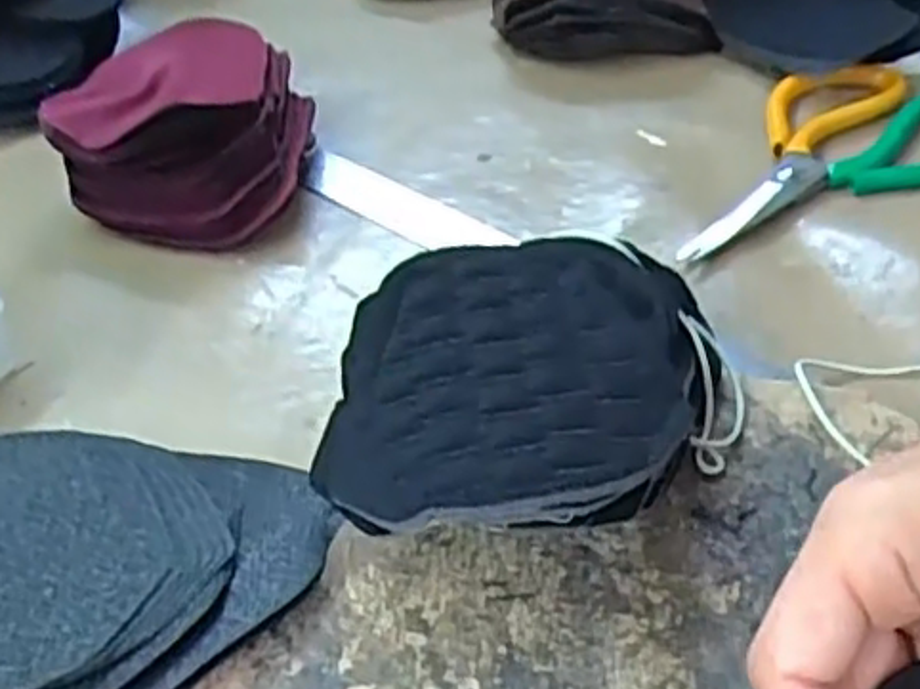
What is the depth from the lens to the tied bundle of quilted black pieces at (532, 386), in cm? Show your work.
Edges: (328, 419), (702, 419)
Real span across the line of sight ≈ 11.2 cm
Apparent span = 702 − 328 = 374 px
Focal length ≈ 1090 px
Depth = focal length × real span ÷ apparent span = 1090 × 11.2 ÷ 374 = 32.6 cm
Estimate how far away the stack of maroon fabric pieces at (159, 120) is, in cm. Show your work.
Edges: (37, 120), (314, 120)
Real span across the line of sight ≈ 11.9 cm
Apparent span = 314 − 37 = 277 px
Depth = focal length × real span ÷ apparent span = 1090 × 11.9 ÷ 277 = 46.8 cm
